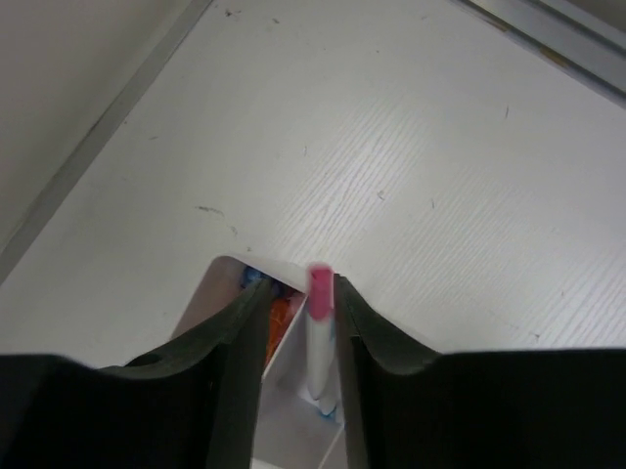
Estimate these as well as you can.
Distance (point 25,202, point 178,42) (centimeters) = 21.1
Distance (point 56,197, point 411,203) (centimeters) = 32.7
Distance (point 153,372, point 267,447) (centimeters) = 18.1
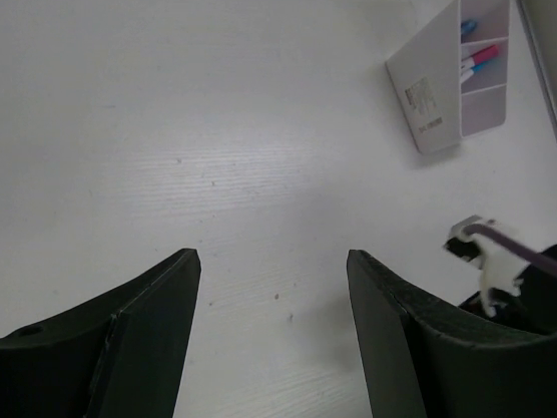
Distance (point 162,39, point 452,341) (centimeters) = 43.7
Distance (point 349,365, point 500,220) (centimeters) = 32.7
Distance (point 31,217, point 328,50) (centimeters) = 38.4
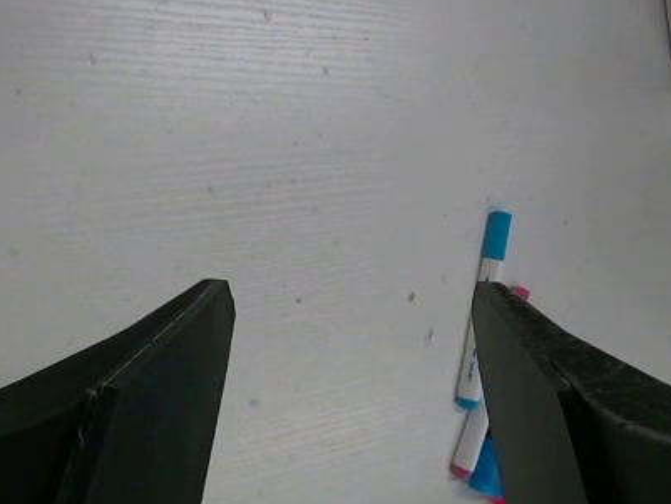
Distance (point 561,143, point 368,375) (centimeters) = 20.0
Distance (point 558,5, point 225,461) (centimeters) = 34.3
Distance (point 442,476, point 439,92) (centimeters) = 23.0
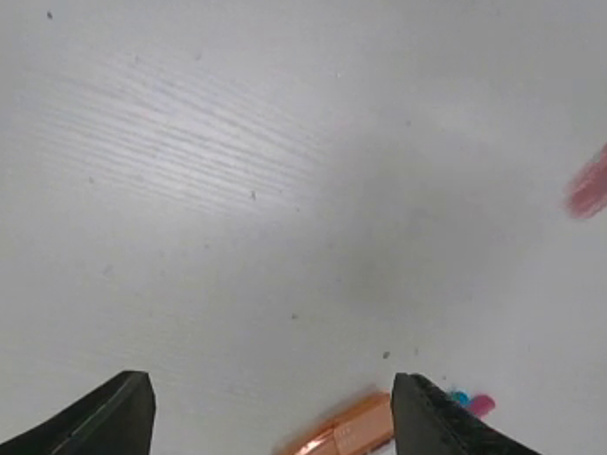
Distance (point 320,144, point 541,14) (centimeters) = 21.7
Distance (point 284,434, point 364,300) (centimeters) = 9.6
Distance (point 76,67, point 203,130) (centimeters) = 7.1
